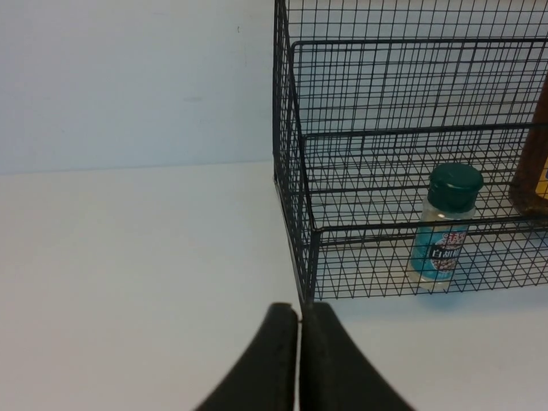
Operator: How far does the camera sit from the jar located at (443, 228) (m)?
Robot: The depth is 0.379 metres.
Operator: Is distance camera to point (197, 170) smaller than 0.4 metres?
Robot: no
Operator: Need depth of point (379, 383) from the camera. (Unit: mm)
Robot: That's 80 millimetres.
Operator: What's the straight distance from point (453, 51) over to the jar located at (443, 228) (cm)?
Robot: I get 29.2 centimetres.
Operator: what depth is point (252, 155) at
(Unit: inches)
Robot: The depth is 25.2 inches.
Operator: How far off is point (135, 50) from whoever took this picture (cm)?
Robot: About 54.3 centimetres from the camera.
